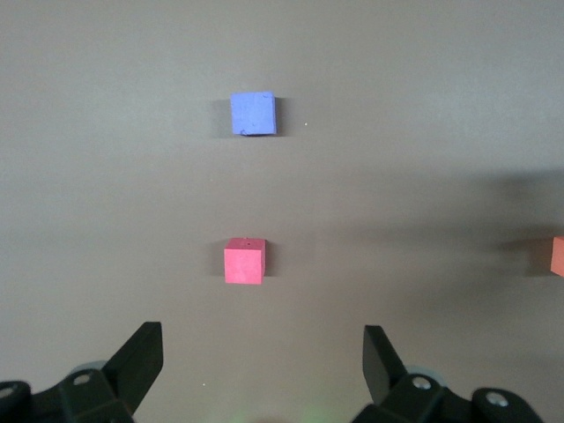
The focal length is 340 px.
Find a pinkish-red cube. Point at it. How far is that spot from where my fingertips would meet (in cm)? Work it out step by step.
Where the fingertips would meet: pixel (263, 344), depth ≈ 16.4 cm
Pinkish-red cube: pixel (243, 253), depth ≈ 54.4 cm
Ahead = object depth - fingertip depth = 54.4 - 16.4 = 38.0 cm
Right of the fingertips ≈ -5.5 cm
Down from the fingertips ≈ -0.2 cm
Distance = √(ahead² + right² + down²) = √(38.0² + (-5.5)² + (-0.2)²) = 38.4 cm
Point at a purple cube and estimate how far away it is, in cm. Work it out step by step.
Location: (253, 115)
Edge pixels: (232, 114), (274, 112)
Apparent size = √((274 - 232)² + (114 - 112)²) = 42 px
Real size ≈ 6.1 cm
Depth = focal length × real size / apparent size = 340 × 6.1 / 42 = 49.4 cm
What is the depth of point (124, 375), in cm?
11.7
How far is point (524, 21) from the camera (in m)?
0.50
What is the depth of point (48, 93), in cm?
55.6
